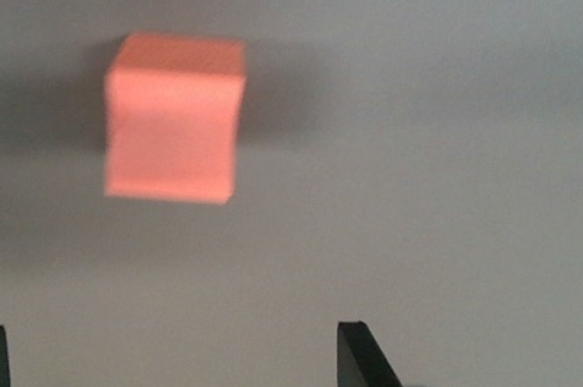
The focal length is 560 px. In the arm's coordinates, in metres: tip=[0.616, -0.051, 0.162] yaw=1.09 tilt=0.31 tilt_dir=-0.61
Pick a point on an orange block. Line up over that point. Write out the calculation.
Orange block: pixel (172, 90)
Spot straight below the gripper: (195, 150)
Gap right in the image ≈ -0.009 m
Gap up in the image ≈ 0.031 m
Image right, in the arm's axes = (cos(yaw), sin(yaw)) = (cos(1.09), sin(1.09)) = (0.462, 0.887)
Image up, in the arm's axes = (-sin(yaw), cos(yaw)) = (-0.887, 0.462)
Move = gap right · image right + gap up · image up = -0.009 · (0.462, 0.887) + 0.031 · (-0.887, 0.462) = (-0.032, 0.006) m
New position = tip + move = (0.616, -0.051) + (-0.032, 0.006) = (0.584, -0.045) m
Length of the move = √((-0.032)² + 0.006²) = 0.033 m
Lined up before the move (within 0.02 m)? 0.033 ≥ 0.02, so no
